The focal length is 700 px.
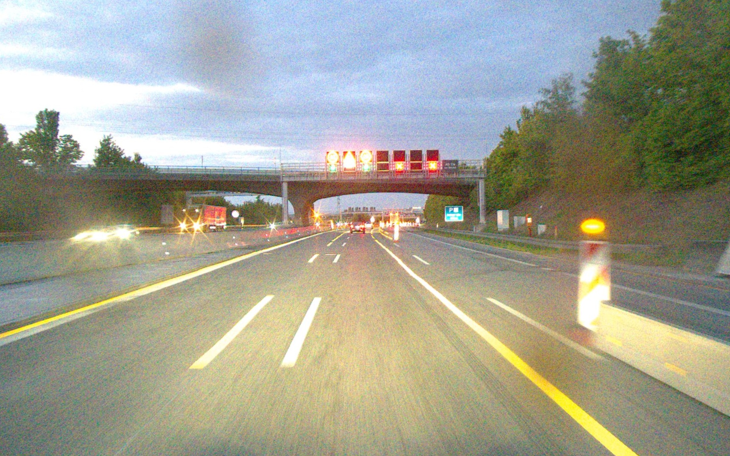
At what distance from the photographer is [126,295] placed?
14.0 m

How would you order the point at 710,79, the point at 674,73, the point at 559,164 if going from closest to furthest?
the point at 710,79, the point at 674,73, the point at 559,164

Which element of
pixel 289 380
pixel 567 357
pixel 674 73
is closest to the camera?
pixel 289 380

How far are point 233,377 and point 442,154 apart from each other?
6978 centimetres

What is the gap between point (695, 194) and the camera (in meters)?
34.3

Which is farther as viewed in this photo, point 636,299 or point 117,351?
point 636,299

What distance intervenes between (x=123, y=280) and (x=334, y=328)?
8.51 metres

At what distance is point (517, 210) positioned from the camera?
73.3 metres

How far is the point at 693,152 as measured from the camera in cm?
3609

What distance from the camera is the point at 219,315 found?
11.4 metres

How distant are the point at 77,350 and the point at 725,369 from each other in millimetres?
6781

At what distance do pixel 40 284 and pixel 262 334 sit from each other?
8117mm

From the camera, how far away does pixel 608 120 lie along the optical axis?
5727cm

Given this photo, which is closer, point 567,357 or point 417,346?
point 567,357

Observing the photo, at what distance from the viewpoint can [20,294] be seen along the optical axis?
13392 mm

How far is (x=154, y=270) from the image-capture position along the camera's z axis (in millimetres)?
20097

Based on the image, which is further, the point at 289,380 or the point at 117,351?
the point at 117,351

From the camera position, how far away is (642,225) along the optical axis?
116 feet

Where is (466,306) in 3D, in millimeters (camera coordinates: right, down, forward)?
(1852, 1375, 12782)

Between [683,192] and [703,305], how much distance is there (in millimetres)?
25050

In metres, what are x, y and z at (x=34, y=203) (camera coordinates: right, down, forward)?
(-36.96, -2.60, 77.88)

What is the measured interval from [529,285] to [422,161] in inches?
2320

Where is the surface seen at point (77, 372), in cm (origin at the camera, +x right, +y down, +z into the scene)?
(-286, 137, 694)
